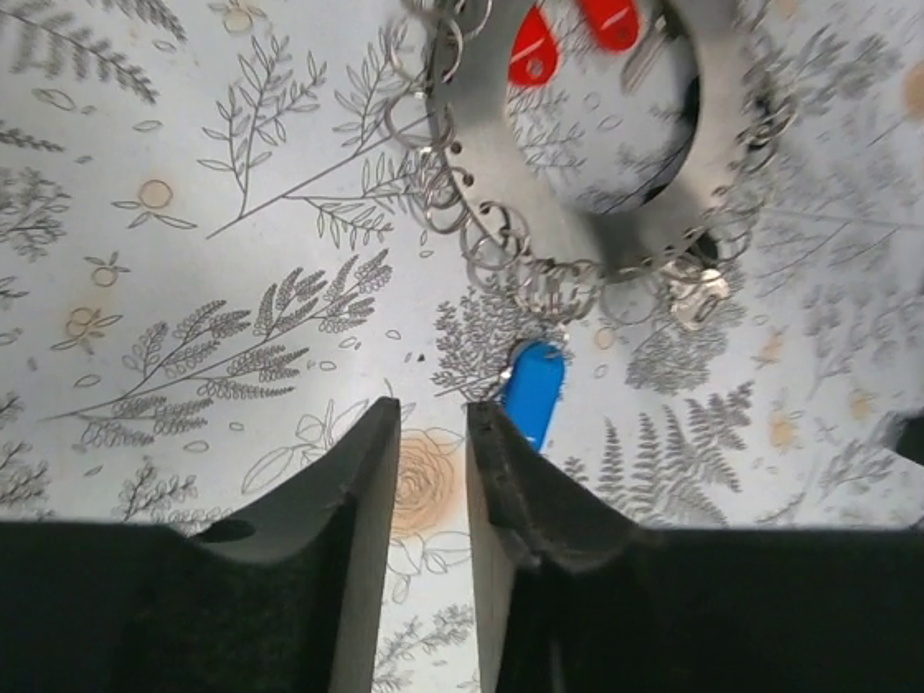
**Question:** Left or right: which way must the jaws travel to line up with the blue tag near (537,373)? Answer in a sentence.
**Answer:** To reach the blue tag near (537,373), the hand has to go right.

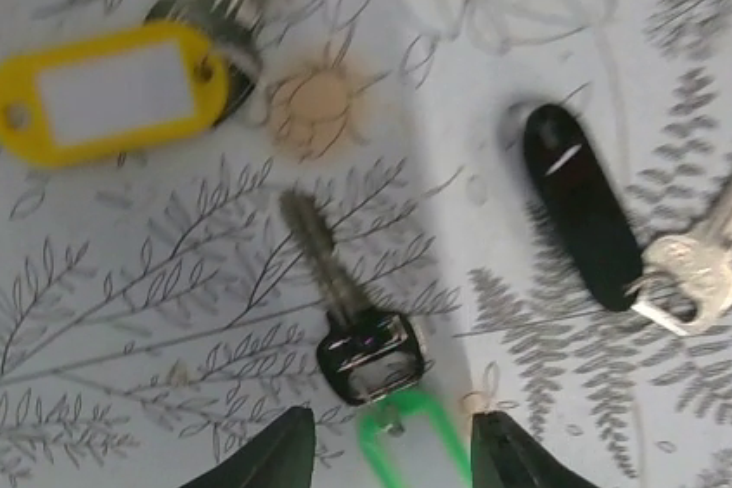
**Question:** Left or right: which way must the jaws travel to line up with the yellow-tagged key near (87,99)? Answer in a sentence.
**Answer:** To reach the yellow-tagged key near (87,99), the hand has to go left.

